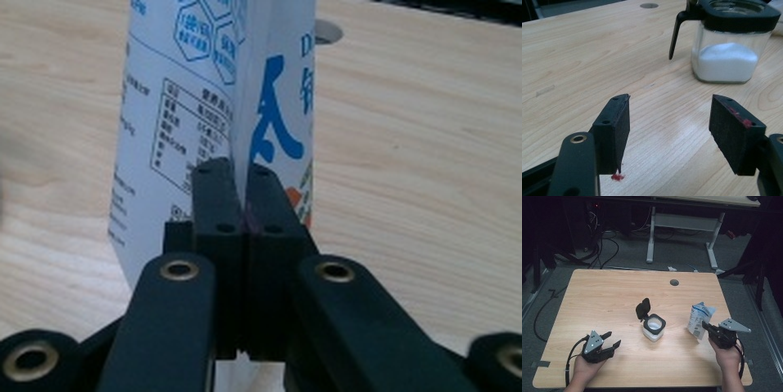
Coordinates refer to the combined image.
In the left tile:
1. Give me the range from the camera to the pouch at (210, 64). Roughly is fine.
111 millimeters
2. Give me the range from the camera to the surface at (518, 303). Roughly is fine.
226 millimeters
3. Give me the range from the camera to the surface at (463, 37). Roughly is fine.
408 millimeters
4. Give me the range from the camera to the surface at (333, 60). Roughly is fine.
370 millimeters
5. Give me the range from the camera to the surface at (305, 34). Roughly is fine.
114 millimeters
